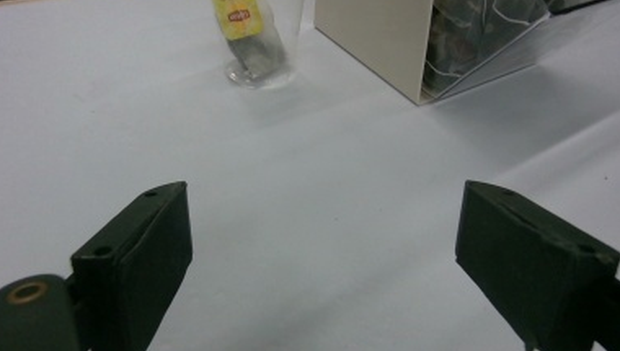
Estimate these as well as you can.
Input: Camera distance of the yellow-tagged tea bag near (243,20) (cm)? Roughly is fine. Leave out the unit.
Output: 20
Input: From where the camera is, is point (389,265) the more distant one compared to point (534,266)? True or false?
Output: True.
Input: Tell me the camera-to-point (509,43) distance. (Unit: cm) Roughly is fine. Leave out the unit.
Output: 18
